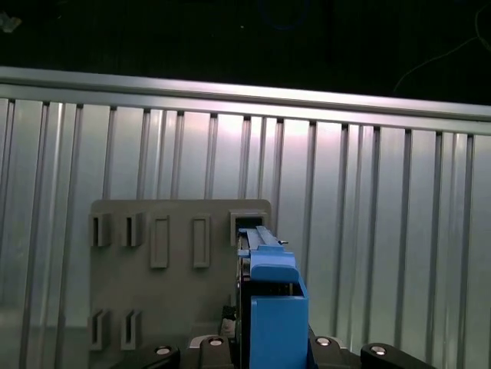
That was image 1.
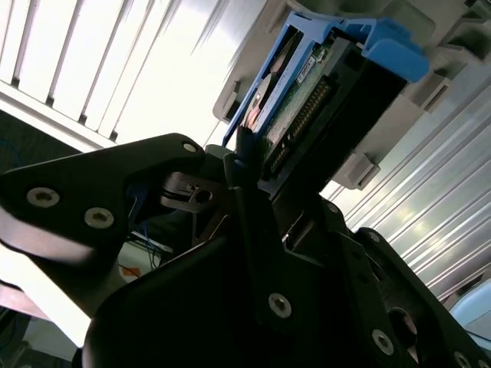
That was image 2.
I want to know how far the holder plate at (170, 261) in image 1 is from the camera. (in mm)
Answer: 344
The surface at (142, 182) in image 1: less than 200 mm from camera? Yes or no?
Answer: No.
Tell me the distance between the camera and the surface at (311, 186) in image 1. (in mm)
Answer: 364
